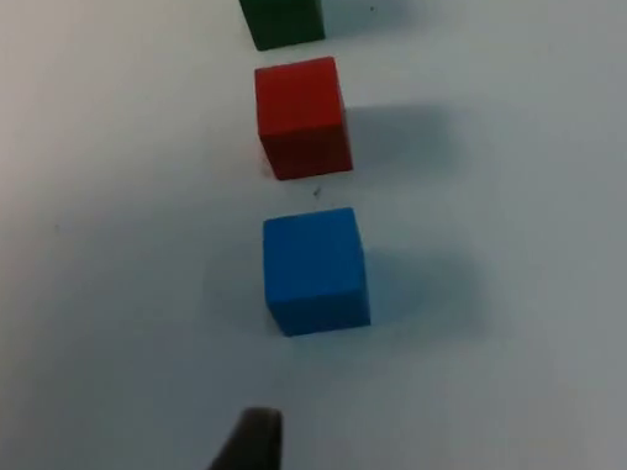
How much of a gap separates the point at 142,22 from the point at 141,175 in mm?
130

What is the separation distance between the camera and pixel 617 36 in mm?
471

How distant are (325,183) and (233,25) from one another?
5.85 inches

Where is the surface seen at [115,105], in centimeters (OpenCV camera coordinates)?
(-13.4, -8.8, 51.4)

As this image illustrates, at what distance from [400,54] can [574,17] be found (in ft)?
0.361

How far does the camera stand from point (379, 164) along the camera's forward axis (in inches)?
17.99

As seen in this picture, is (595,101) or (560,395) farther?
(595,101)

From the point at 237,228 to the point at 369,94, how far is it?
12.2 cm

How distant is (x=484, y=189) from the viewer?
0.437m

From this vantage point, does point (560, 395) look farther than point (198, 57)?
No

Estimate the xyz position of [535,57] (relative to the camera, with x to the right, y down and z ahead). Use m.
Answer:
(0.137, -0.110, 0.475)

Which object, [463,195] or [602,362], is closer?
[602,362]

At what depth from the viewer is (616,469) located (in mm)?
354

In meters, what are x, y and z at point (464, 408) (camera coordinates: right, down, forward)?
(0.077, 0.088, 0.380)

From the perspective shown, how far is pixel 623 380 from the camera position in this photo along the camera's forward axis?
0.373m

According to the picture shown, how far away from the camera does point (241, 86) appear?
0.504 m

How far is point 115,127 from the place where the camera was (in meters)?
0.505

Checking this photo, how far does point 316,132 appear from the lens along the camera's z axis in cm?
42.3

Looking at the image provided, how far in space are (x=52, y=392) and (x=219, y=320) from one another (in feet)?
0.334

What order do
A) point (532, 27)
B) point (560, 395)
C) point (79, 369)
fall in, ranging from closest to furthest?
point (560, 395), point (79, 369), point (532, 27)

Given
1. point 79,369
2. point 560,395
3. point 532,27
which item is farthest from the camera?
point 532,27

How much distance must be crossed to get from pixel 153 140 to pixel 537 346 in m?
0.273

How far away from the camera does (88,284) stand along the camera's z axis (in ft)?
1.487
